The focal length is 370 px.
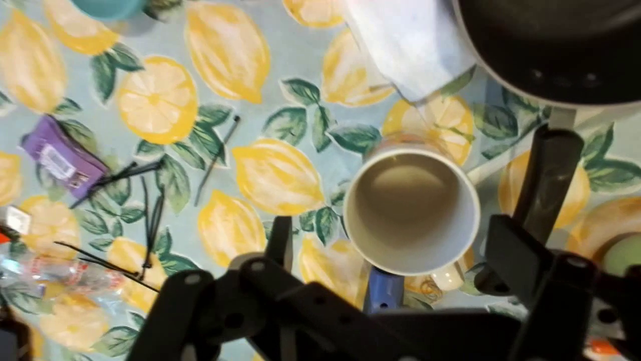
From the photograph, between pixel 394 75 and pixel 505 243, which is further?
pixel 394 75

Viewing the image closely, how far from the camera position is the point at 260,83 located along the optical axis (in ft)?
1.055

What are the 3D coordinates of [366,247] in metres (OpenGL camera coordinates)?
(0.029, -0.043, -0.247)

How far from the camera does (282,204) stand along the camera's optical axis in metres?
0.351

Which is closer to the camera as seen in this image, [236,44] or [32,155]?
[236,44]

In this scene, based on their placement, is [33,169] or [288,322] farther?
[33,169]

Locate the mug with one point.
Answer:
(411, 211)

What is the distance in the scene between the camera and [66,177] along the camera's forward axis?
370 mm

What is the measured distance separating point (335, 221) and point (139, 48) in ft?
0.779

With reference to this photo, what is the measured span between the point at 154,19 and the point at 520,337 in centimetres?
35.5

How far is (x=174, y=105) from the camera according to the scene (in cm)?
34.1

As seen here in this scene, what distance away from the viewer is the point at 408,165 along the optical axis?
0.318m

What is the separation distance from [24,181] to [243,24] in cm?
29.7

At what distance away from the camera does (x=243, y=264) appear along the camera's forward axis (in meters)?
0.116

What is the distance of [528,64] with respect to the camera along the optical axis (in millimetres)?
242

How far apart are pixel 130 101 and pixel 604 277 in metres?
0.372

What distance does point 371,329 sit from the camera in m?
0.080

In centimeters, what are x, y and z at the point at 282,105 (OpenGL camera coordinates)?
(-3.6, 6.9, -32.4)
